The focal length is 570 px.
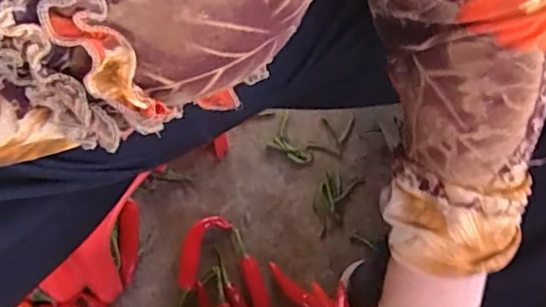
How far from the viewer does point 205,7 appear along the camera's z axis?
20.8 centimetres

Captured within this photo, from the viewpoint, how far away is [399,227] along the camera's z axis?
34.0cm

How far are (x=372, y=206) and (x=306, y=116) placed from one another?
136mm

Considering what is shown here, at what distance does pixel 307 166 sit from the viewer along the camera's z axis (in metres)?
0.654

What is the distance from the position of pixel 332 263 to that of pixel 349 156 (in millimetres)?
134

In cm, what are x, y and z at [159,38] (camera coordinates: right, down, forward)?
(-4.2, -4.2, 21.1)

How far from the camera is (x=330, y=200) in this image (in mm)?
633

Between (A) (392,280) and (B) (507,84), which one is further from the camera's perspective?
(A) (392,280)

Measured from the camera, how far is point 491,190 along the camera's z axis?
306 mm

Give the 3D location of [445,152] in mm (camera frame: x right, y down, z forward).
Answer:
(93, -1, 308)

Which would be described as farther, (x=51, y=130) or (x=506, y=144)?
(x=506, y=144)

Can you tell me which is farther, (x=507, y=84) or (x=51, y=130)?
(x=507, y=84)

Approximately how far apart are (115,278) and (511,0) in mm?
436

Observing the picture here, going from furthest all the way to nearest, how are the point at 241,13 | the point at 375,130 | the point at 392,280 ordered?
the point at 375,130
the point at 392,280
the point at 241,13

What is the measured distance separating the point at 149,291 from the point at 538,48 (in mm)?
429

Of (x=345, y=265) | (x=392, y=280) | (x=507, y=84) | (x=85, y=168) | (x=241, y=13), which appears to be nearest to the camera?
(x=241, y=13)

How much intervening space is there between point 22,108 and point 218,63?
0.252ft

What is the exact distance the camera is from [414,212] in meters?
0.325

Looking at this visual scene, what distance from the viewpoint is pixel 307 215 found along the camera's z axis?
24.54 inches

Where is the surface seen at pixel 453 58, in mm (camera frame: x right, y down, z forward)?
(92, -49, 292)

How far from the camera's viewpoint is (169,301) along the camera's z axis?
22.10 inches

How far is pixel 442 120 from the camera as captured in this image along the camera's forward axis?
0.305 metres

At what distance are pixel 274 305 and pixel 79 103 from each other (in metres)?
0.397
